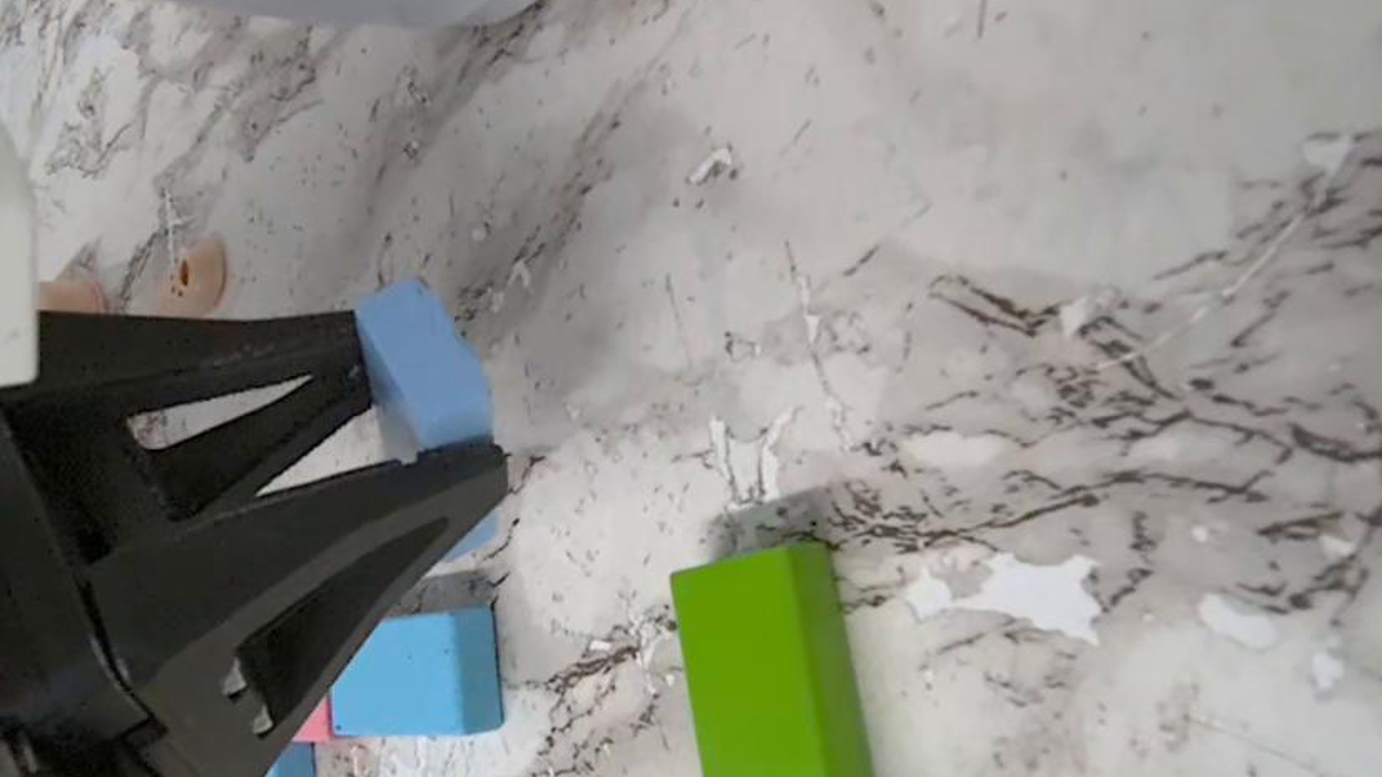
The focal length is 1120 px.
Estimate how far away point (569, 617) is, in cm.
26.7
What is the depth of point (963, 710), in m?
0.20
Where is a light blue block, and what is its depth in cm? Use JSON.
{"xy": [418, 680], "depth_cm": 28.4}
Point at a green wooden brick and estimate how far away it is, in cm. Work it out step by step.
Pixel: (774, 722)
Edge pixels: (699, 747), (863, 718)
Apparent size = √((863 - 699)² + (747 - 718)²) = 167 px
Actual size ≈ 3.1 cm
Distance = focal length · actual size / apparent size = 1120 · 3.1 / 167 = 20.8 cm
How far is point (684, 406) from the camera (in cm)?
24.2
